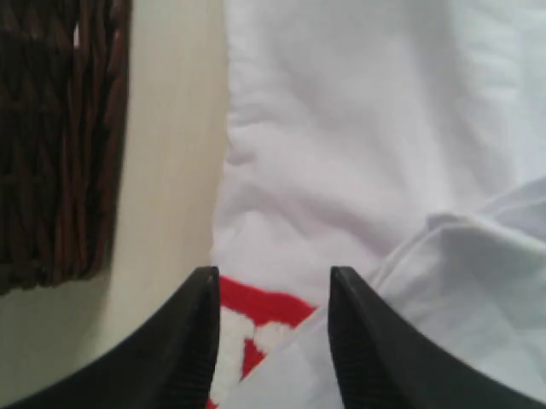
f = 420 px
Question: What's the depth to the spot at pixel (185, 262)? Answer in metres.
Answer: 0.258 metres

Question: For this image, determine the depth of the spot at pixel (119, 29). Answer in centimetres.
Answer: 27.4 centimetres

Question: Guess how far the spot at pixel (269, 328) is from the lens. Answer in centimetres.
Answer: 16.8 centimetres

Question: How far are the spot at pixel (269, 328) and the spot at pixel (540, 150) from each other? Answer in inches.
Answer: 4.5 inches

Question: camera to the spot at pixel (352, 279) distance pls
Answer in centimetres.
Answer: 10.5 centimetres

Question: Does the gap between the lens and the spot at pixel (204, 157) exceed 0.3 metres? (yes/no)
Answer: no

